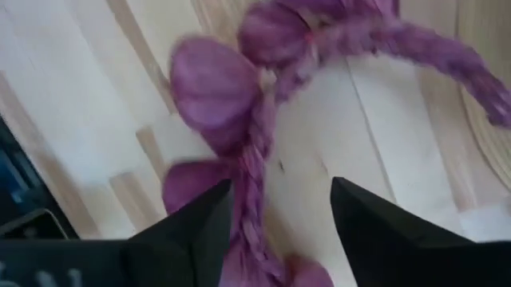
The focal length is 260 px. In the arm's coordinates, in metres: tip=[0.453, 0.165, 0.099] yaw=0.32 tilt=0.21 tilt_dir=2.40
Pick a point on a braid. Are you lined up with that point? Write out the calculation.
Braid: pixel (257, 151)
Going straight down, the gripper lands at: (283, 145)
Offset right in the image ≈ -0.015 m
Offset up in the image ≈ 0.005 m, ignoring height (the point only appears below the landing spot because of the viewpoint)
Image right, in the arm's axes = (cos(yaw), sin(yaw)) = (cos(0.32), sin(0.32)) = (0.949, 0.315)
Image up, in the arm's axes = (-sin(yaw), cos(yaw)) = (-0.315, 0.949)
Move = offset right * image right + offset up * image up = -0.015 * (0.949, 0.315) + 0.005 * (-0.315, 0.949) = (-0.016, 0.000) m
New position = tip + move = (0.453, 0.165) + (-0.016, 0.000) = (0.437, 0.165) m
Distance to move = sqrt((-0.016)^2 + 0.000^2) = 0.016 m
Lined up (within 0.02 m)? 0.016 < 0.02, so yes
